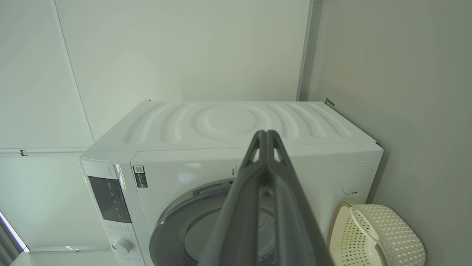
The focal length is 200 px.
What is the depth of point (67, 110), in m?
0.99
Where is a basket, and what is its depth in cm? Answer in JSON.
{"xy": [363, 246], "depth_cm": 60.1}
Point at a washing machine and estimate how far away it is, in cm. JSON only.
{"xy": [160, 164], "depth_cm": 51.9}
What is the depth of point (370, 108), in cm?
65.2
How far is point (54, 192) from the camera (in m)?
1.15
